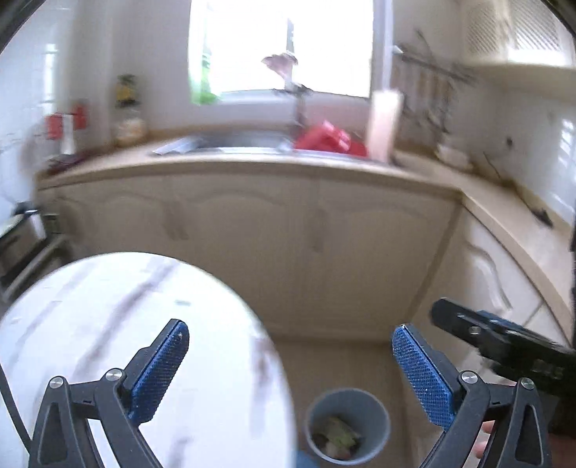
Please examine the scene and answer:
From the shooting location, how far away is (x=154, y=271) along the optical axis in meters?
0.357

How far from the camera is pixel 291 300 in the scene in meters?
0.966

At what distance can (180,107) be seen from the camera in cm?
113.1

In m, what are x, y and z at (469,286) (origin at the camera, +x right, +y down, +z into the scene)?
(0.521, 0.136, 0.583)

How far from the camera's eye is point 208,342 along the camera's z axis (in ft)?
0.837

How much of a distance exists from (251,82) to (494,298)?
1.353 metres

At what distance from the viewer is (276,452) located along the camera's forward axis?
0.509ft

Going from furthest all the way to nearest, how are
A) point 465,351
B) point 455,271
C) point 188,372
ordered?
point 455,271, point 465,351, point 188,372

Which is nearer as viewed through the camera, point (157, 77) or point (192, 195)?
point (192, 195)

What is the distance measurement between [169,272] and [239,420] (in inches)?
9.80

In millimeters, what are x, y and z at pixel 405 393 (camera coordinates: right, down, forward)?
(489, 646, 819)

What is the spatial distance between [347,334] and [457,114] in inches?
49.15

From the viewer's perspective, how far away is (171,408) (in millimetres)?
181

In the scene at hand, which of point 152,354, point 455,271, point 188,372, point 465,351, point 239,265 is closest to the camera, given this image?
point 152,354

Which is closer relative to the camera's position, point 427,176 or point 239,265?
point 427,176

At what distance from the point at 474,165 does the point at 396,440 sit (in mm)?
1326

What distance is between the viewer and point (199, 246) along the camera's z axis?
2.845ft

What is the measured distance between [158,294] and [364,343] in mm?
1021

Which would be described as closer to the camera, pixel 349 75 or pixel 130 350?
pixel 130 350

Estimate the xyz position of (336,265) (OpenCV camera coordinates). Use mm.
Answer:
(166, 108, 859)

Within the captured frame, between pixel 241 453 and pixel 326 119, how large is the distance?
1270 mm

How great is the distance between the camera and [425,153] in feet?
3.722

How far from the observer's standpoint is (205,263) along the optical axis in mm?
905
